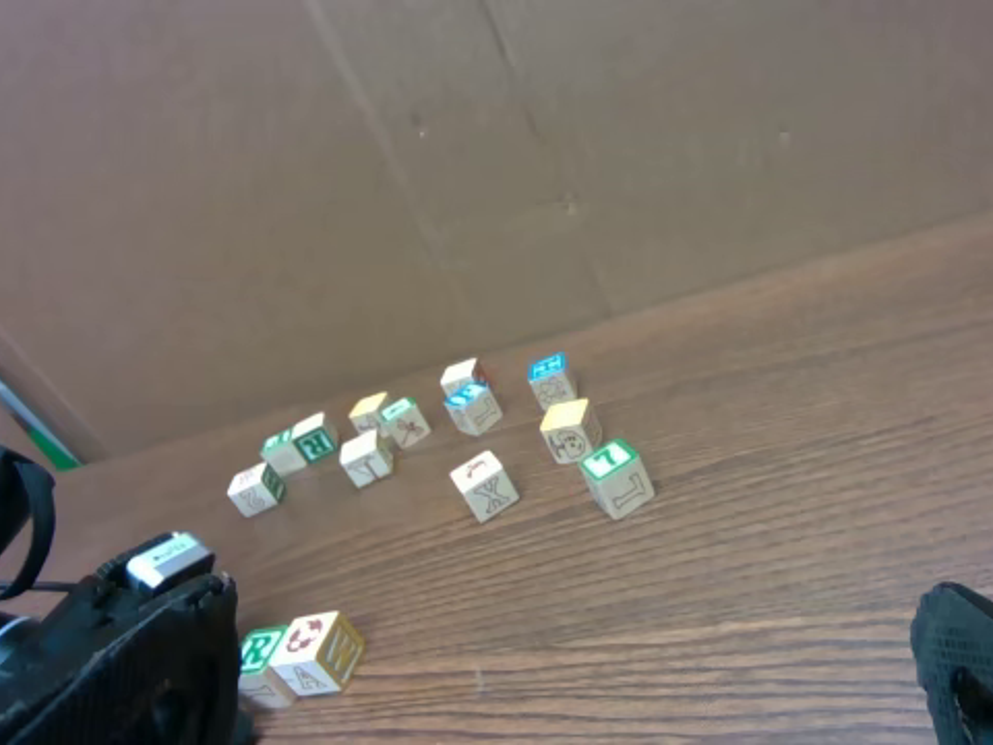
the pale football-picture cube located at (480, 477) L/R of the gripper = left
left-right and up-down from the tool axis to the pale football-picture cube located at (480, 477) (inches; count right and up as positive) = -3.0, -6.7
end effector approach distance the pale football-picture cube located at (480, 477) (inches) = 11.5
